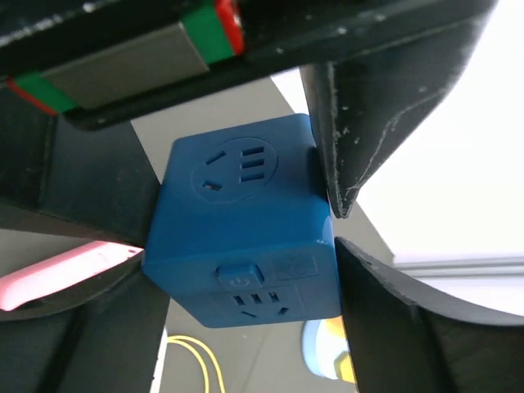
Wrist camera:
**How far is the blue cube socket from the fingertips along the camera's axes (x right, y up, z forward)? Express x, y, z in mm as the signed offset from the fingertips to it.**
-2, 7, -61

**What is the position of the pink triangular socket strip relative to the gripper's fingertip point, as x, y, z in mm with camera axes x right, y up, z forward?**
-152, -36, 88

